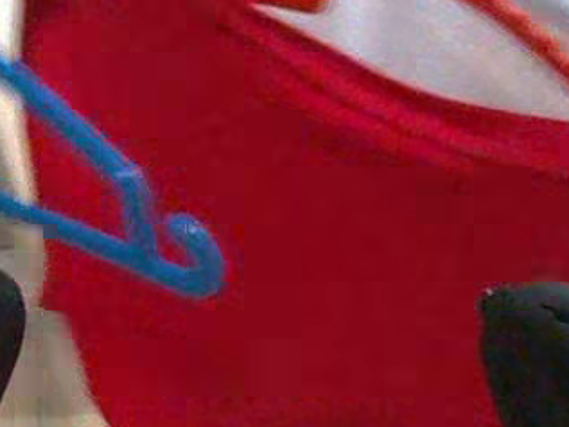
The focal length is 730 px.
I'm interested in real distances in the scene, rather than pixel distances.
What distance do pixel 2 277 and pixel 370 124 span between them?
0.18 m

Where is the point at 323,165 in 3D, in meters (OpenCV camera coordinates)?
(0.014, -0.017, 0.274)

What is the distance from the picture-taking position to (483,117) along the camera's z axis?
238mm

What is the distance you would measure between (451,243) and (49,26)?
20.1 cm

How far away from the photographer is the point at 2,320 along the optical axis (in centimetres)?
8.4

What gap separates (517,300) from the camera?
9.6 centimetres

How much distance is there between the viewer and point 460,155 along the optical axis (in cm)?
24.4

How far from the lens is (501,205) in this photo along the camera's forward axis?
24.4cm

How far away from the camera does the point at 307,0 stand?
260 mm

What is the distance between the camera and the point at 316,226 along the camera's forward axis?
287 mm

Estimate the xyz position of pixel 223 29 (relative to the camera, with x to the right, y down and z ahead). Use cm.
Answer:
(-2.3, -6.8, 27.5)

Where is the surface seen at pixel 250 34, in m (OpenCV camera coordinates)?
(-0.013, -0.065, 0.271)

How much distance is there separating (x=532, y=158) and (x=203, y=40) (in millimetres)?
127

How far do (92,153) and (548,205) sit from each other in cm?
14.5

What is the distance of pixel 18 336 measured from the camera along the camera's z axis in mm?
91

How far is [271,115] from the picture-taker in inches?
10.91
